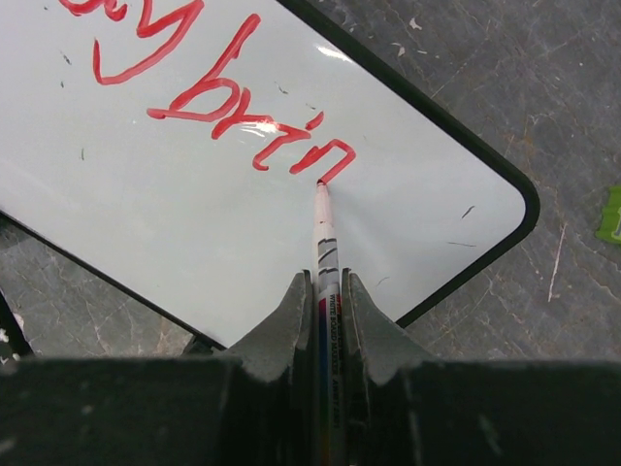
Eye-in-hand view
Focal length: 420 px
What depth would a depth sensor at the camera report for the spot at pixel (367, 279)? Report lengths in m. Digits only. 0.215
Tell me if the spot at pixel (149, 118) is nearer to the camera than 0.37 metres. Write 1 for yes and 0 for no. 1
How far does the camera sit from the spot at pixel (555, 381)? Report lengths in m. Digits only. 0.031
